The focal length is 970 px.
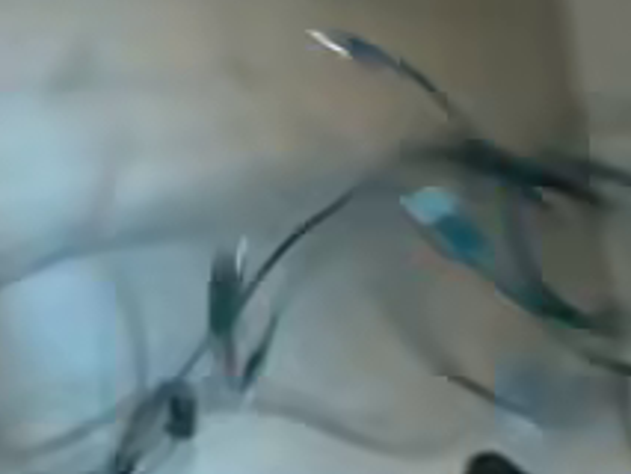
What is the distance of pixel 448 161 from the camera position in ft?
2.33

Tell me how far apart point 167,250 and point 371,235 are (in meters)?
0.19

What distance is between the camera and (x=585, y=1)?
94.9 cm

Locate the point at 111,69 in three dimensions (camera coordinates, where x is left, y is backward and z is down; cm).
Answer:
(9.4, -42.7, -7.6)

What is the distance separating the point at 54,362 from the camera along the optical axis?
0.39 metres

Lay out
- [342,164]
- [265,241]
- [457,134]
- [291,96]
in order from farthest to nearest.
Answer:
[457,134] > [342,164] > [291,96] > [265,241]

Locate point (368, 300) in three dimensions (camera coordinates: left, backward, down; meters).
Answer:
(-0.031, -0.599, 0.038)

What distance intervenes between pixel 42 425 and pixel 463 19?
0.51 metres

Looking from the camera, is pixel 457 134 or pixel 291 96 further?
pixel 457 134

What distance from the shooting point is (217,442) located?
46.9 centimetres

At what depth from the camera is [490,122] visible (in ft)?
2.57

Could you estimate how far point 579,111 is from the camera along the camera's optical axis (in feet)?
3.17

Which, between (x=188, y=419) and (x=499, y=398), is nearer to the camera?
(x=188, y=419)

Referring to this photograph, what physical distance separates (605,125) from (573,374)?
24.9cm

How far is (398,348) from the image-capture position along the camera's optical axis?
625mm

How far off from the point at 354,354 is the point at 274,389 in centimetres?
8.2

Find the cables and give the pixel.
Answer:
(451, 223)

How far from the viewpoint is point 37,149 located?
0.39 metres
